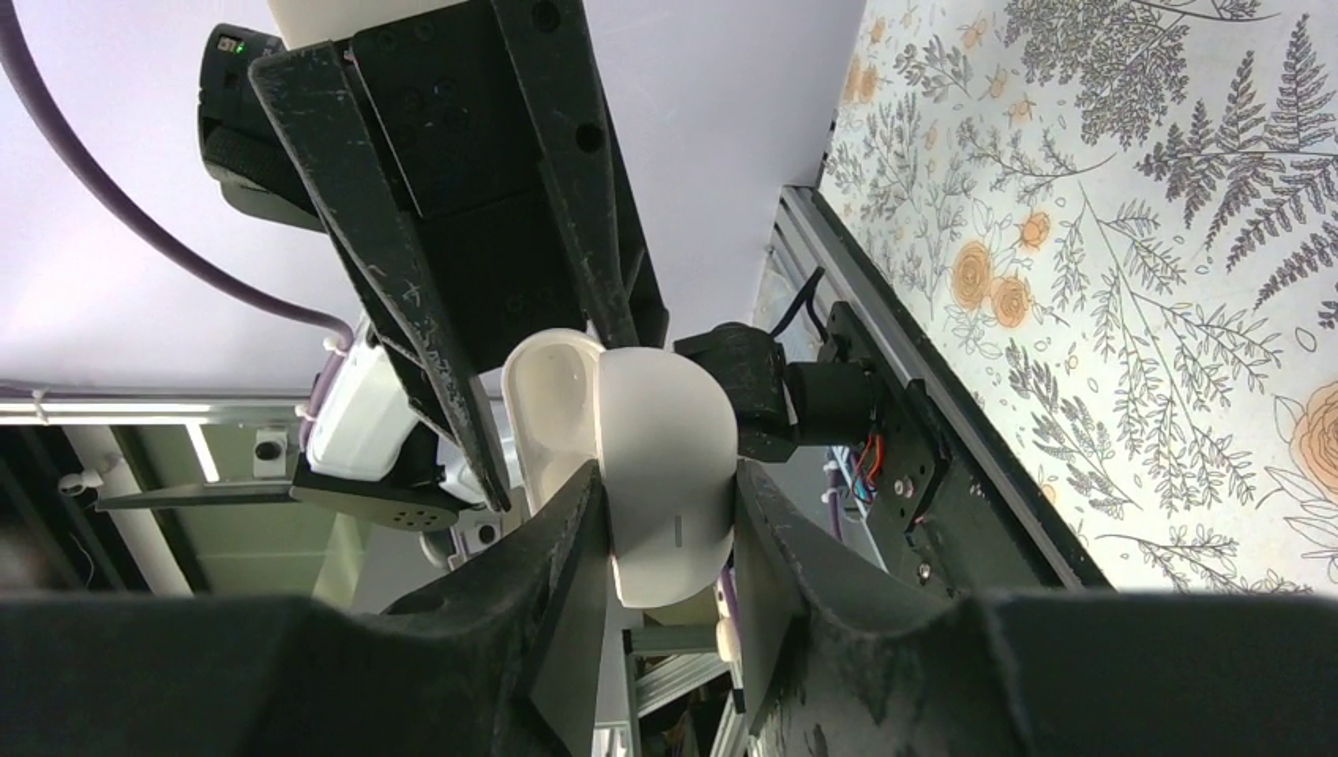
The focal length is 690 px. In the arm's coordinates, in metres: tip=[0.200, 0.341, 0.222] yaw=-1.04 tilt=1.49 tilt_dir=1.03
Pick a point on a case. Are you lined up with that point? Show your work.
Case: pixel (672, 544)
Where the gripper would land, going straight down: (671, 469)
Error right in the picture ≈ 0.015 m
Error up in the picture ≈ -0.016 m
Picture right, in the arm's axes = (cos(yaw), sin(yaw)) = (cos(-1.04), sin(-1.04)) = (0.506, -0.862)
Picture up, in the arm's axes = (-sin(yaw), cos(yaw)) = (0.862, 0.506)
Move = error right × picture right + error up × picture up = 0.015 × (0.506, -0.862) + (-0.016) × (0.862, 0.506) = (-0.006, -0.021) m
Target = tip + move = (0.200, 0.341) + (-0.006, -0.021) = (0.194, 0.320) m
Distance to move = √((-0.006)² + (-0.021)²) = 0.022 m
Lined up (within 0.02 m)? 0.022 ≥ 0.02, so no
